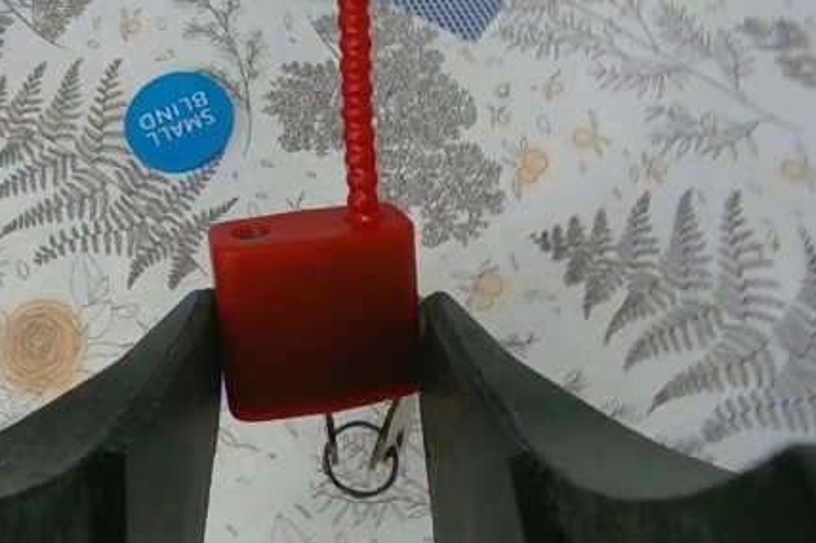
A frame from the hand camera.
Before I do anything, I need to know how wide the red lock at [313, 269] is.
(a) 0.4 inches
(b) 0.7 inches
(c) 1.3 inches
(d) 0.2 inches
c
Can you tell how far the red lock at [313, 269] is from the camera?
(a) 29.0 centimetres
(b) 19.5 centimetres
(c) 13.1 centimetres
c
